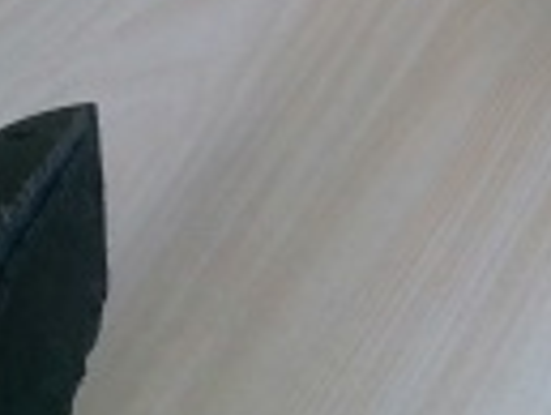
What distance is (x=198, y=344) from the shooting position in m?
0.23

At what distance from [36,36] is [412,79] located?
10.7cm

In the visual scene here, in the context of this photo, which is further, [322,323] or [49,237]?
[322,323]

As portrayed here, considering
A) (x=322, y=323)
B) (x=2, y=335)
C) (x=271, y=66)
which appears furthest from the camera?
(x=271, y=66)

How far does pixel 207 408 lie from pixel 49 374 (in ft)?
0.47

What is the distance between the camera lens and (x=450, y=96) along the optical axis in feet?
0.88

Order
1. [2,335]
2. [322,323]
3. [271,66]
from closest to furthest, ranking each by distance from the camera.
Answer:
[2,335], [322,323], [271,66]

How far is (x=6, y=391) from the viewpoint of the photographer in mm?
75

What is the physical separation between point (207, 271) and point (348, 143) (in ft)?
0.18

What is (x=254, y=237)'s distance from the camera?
0.24m

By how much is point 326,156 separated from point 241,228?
0.03 metres

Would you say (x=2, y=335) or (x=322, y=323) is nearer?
(x=2, y=335)

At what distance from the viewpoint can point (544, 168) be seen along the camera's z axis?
0.27 m

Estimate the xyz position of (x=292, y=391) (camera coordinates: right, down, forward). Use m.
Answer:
(0.004, 0.044, 0.230)

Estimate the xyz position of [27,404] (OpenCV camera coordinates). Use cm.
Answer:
(-2.0, 1.6, 7.9)

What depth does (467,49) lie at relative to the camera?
27.6cm

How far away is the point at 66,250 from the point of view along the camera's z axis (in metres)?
0.09

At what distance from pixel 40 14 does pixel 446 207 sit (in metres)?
0.12

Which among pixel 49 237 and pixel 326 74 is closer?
pixel 49 237

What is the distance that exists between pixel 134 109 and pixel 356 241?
0.226 feet

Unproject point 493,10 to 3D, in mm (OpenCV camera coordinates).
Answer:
(68, -61, 283)

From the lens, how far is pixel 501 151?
264mm

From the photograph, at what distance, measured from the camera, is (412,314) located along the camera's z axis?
0.24 m
